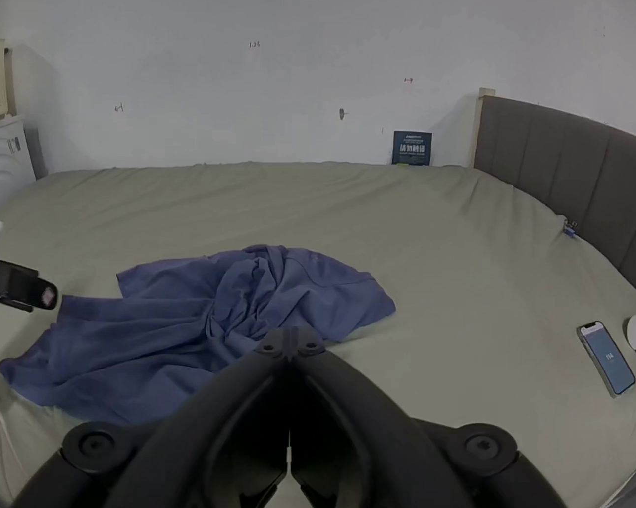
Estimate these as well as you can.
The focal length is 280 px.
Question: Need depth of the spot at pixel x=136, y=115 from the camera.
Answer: 37.0 in

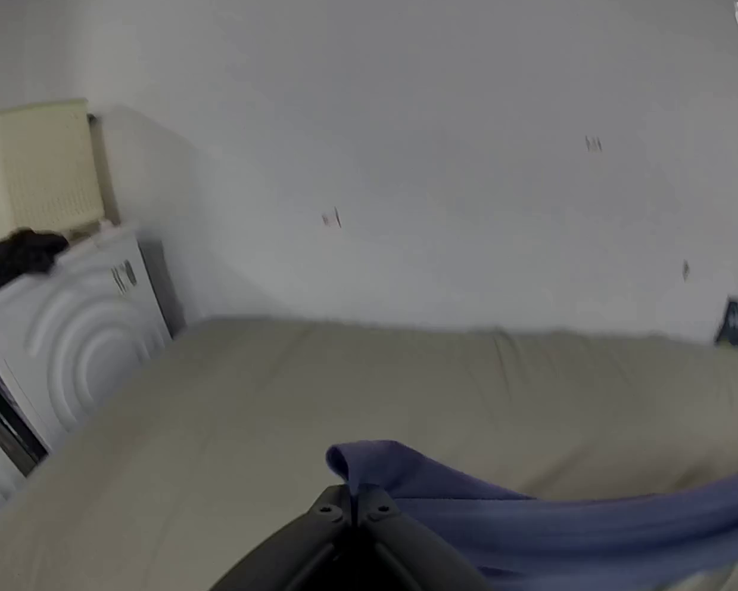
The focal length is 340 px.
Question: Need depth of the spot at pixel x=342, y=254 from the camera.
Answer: 35.7 in

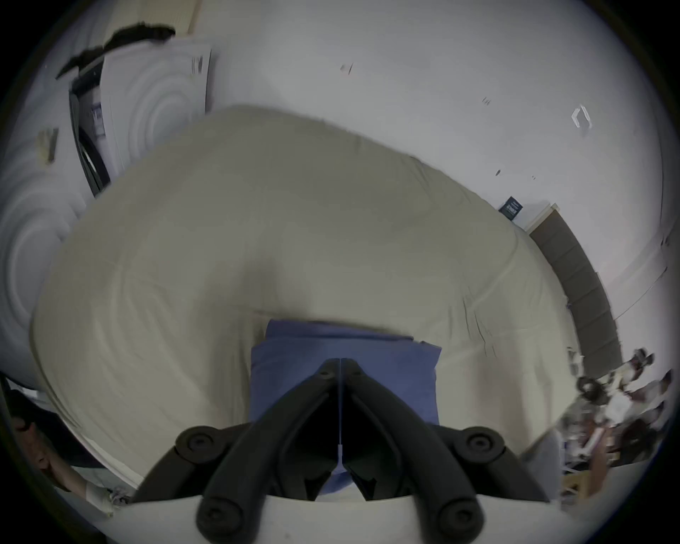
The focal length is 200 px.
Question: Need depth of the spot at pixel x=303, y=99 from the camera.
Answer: 23.5 in

